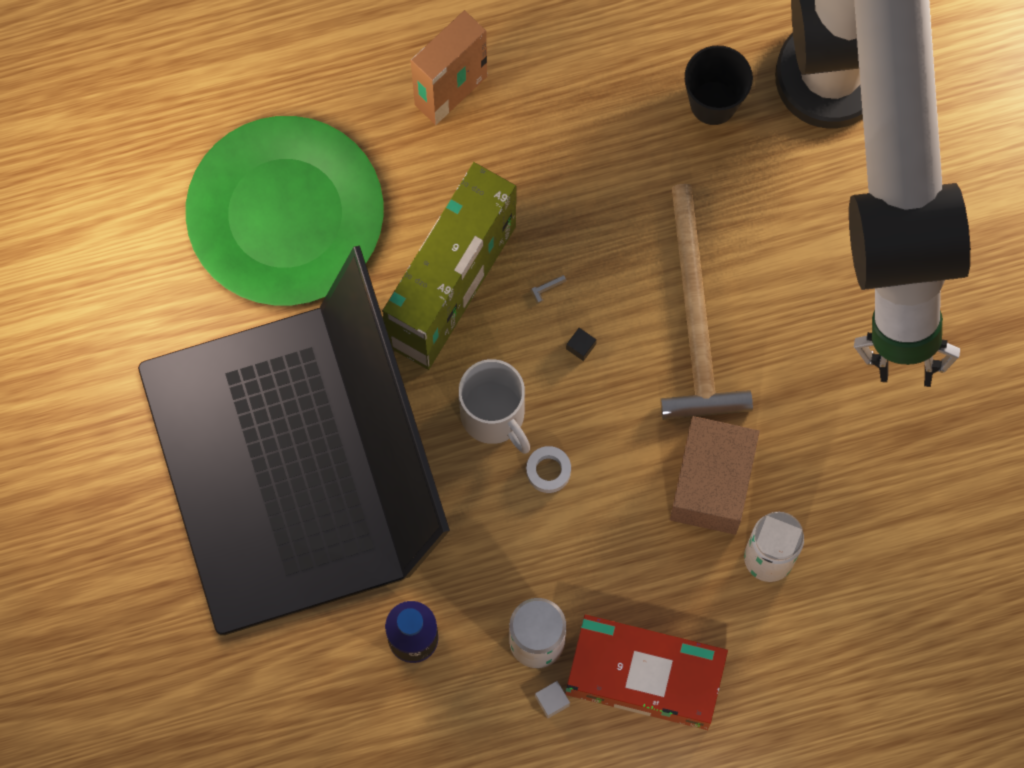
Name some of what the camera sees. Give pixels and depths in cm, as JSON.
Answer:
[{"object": "bottle", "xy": [411, 631], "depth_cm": 356.3}]

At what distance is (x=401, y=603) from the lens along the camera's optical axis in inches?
142.06

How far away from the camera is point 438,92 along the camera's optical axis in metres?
3.737

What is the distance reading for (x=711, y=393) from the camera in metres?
3.736

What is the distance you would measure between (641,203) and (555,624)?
0.574 m

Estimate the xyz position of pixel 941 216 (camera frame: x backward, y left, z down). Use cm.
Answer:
(-328.3, -46.0, -17.9)

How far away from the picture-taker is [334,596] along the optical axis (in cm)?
368.8

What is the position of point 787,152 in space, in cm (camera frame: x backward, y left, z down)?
(-383.4, -34.5, -29.0)

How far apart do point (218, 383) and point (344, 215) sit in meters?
0.264

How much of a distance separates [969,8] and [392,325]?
0.860 m

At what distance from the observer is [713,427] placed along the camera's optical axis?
366.1cm

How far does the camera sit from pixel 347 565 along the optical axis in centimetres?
369.7

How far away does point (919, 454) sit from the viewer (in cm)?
374.3

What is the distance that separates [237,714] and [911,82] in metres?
1.114

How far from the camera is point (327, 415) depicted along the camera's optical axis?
3740mm
